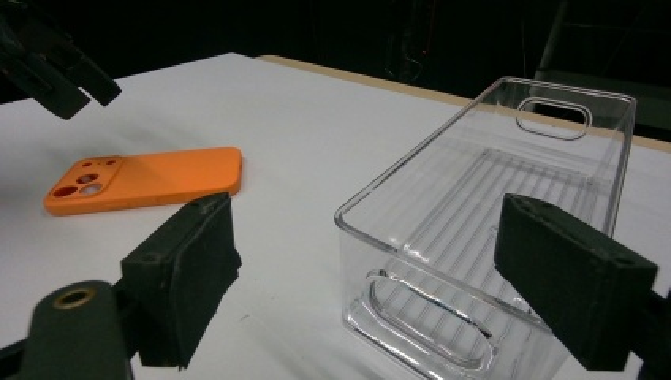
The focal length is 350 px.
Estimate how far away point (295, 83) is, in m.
0.538
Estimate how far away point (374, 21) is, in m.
1.578
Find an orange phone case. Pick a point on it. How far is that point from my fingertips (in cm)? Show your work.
Where the fingertips would meet: at (361, 209), depth ~ 11.2 cm
Orange phone case: at (113, 182), depth ~ 28.7 cm
Forward = object depth - fingertip depth = 28.7 - 11.2 = 17.5 cm
Right of the fingertips ~ -19.5 cm
Down from the fingertips ~ -1.2 cm
Total distance = sqrt(forward**2 + right**2 + down**2) = sqrt(17.5**2 + (-19.5)**2 + (-1.2)**2) = 26.2 cm
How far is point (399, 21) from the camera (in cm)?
189.0
